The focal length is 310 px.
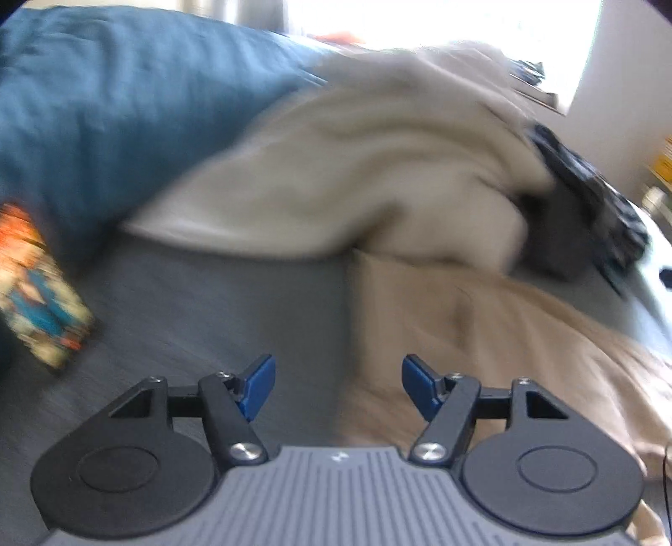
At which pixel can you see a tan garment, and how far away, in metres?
(483,336), 0.248 metres

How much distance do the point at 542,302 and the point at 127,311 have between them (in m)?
0.398

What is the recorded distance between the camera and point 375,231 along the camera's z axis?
11.59 inches

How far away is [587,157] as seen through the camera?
1165 millimetres

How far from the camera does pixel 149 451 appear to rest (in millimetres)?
51

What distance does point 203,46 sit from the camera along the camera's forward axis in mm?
312

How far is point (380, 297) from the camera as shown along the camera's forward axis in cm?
26.4

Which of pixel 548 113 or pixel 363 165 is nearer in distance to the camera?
pixel 363 165

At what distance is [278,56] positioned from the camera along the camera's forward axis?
465 mm

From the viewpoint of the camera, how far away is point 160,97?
0.867 feet

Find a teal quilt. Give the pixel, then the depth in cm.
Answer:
[105,114], 20.5 cm

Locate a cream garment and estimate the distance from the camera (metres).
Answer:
[336,177], 0.299 metres

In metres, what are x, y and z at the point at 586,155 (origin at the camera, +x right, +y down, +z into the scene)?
(1.297, -0.716, 1.163)

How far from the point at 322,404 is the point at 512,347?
16.8 centimetres

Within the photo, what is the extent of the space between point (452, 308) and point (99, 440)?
26.3 centimetres

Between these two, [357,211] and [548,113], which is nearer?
[357,211]

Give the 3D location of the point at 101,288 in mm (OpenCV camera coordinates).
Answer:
(-230, -3, 244)

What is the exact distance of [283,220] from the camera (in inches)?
11.91

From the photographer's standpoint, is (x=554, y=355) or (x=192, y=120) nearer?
(x=554, y=355)

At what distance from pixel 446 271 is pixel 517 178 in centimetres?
15.1
